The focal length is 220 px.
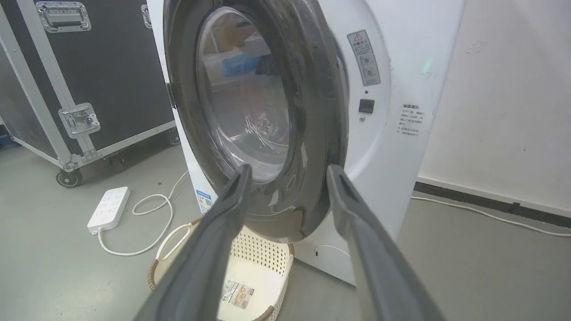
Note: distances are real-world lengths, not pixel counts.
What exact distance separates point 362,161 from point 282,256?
0.333 meters

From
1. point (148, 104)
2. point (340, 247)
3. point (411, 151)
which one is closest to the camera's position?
point (411, 151)

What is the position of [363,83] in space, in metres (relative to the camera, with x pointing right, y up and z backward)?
(0.126, 0.120, -0.345)

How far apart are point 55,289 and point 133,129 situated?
0.747 meters

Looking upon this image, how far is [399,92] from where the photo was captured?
12.10 inches

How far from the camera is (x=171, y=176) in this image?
1.078 meters

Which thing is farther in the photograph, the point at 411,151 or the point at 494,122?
the point at 494,122

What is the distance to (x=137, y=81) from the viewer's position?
1.056 meters

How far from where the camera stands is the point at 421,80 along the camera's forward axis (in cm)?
28.8

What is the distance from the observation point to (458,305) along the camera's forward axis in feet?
1.690

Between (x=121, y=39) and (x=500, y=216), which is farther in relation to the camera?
(x=121, y=39)

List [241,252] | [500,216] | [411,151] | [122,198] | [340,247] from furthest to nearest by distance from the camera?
[122,198], [500,216], [241,252], [340,247], [411,151]

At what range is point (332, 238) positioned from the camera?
506 mm

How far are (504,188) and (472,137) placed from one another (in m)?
0.220

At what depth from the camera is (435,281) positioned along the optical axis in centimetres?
57.1

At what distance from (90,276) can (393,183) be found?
0.858 m

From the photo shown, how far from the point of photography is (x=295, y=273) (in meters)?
0.614

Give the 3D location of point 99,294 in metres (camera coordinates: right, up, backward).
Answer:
(-0.511, -0.373, -0.575)

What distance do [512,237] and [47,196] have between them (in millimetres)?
1884

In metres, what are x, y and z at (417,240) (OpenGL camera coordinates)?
(0.427, -0.261, -0.688)

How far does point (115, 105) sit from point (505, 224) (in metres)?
1.644

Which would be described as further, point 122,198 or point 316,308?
point 122,198

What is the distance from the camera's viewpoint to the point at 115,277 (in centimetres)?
61.7
